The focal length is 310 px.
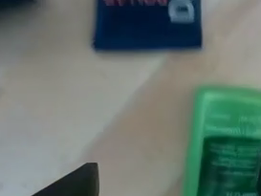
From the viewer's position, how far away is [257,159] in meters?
0.124

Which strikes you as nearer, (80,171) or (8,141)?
(80,171)

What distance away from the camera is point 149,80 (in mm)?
143

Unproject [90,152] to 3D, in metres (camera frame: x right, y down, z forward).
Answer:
(-0.019, 0.026, 0.147)

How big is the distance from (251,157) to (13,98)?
10.6 centimetres

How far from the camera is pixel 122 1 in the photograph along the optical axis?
0.128 metres

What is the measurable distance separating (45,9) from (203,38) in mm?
69

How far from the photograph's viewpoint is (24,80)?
0.140 metres

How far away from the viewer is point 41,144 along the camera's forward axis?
0.476 ft

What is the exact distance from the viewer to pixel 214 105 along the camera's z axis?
0.400 feet

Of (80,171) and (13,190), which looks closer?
(80,171)

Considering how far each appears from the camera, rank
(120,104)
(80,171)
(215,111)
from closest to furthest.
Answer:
(80,171) → (215,111) → (120,104)

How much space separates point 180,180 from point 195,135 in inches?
1.42

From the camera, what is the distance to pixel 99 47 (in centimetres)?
13.7

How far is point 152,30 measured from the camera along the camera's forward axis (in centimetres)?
13.2

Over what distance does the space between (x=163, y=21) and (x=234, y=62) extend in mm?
40

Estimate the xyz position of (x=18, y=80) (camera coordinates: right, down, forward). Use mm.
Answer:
(-49, -7, 140)
